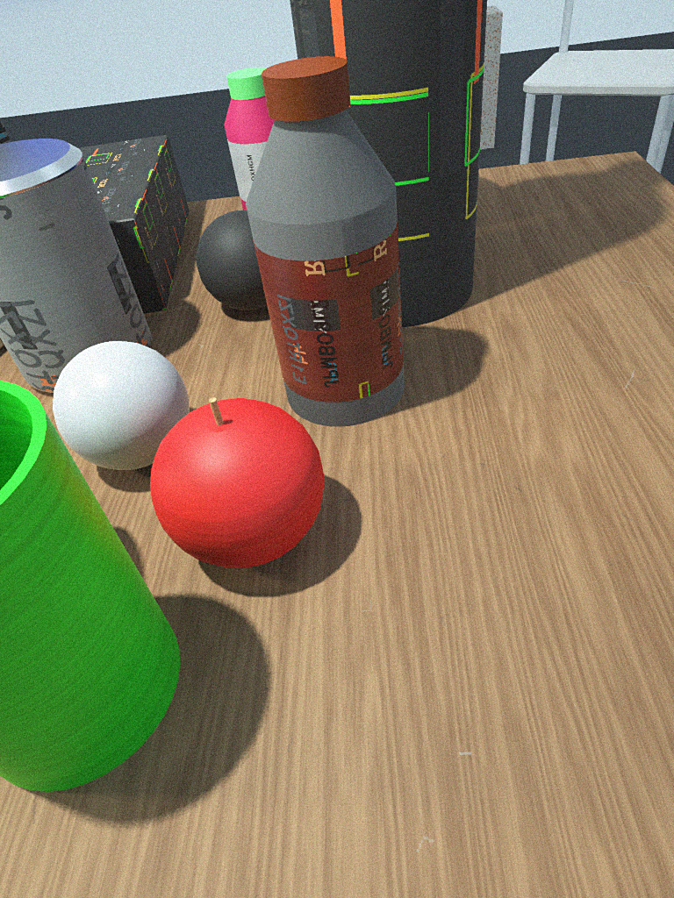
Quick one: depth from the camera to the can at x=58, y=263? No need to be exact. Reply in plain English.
It's 28 cm away.
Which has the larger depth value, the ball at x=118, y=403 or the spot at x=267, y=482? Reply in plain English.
The ball at x=118, y=403, it's more distant.
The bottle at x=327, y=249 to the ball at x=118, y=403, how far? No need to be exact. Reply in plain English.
Straight line: 10 cm.
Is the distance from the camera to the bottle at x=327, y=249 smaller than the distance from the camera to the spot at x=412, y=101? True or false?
true
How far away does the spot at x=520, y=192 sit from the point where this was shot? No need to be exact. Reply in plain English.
It's roughly 45 cm from the lens.
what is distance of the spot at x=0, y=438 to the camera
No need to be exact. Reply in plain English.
About 16 cm.
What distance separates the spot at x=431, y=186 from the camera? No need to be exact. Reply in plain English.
29 cm from the camera.
